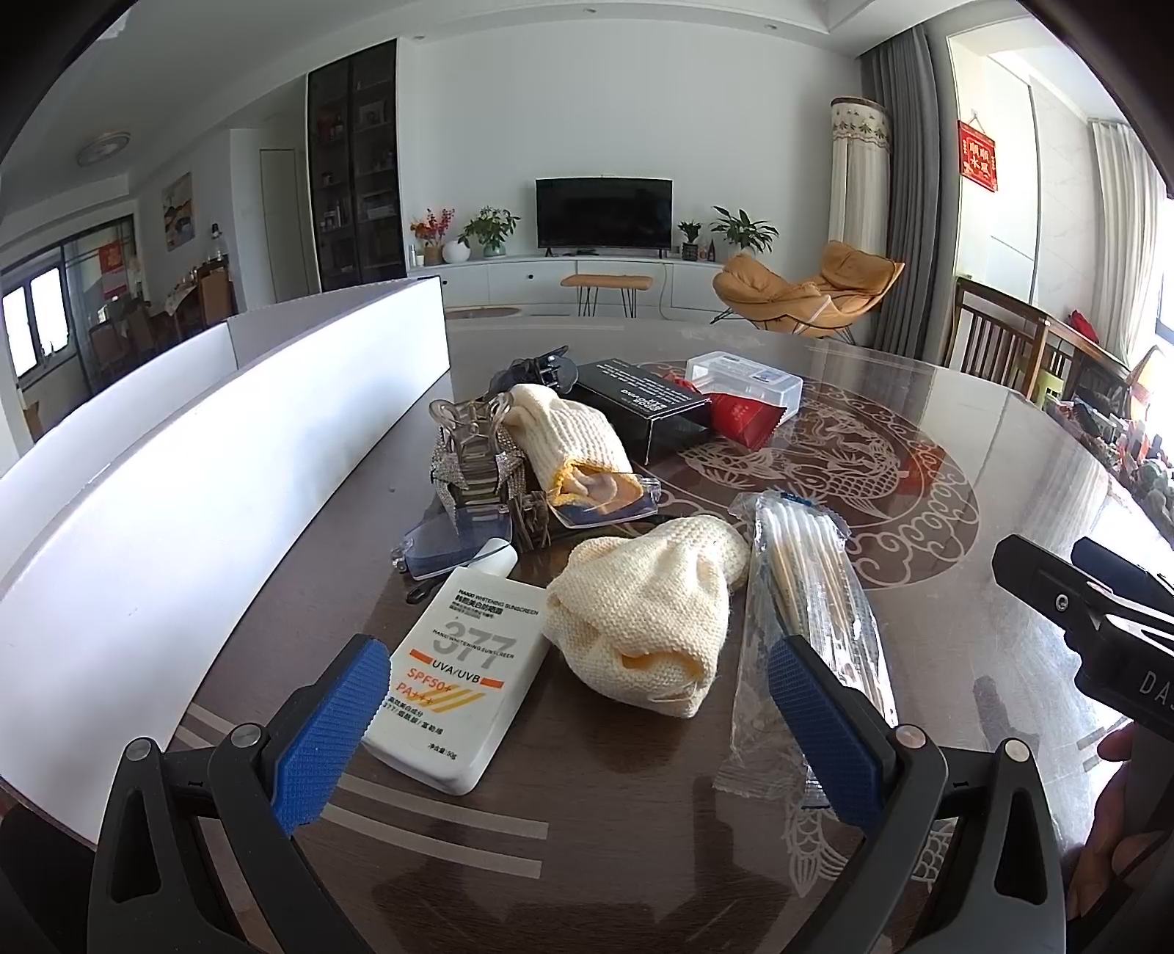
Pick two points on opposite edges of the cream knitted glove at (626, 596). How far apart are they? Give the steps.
True span ≈ 5.5 cm
Endpoints: (558, 575), (728, 627)
Span in the image = √((728 − 558)² + (627 − 575)²) = 178 px
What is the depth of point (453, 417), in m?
0.224
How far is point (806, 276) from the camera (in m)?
2.457
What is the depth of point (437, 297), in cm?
38.7
